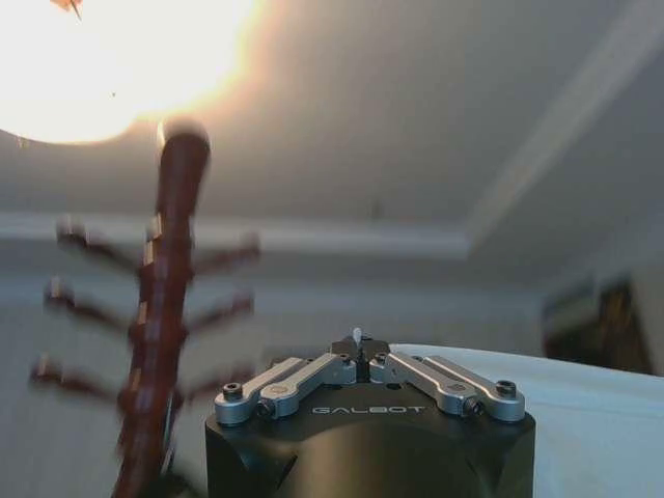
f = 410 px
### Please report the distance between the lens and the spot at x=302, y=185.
2.4 m

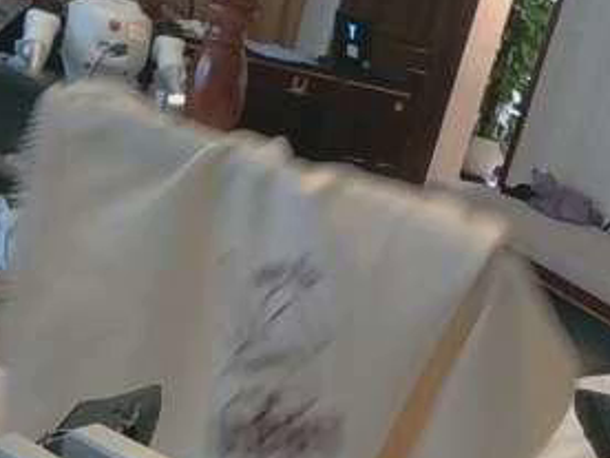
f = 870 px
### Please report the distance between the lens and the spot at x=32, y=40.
2.7 m

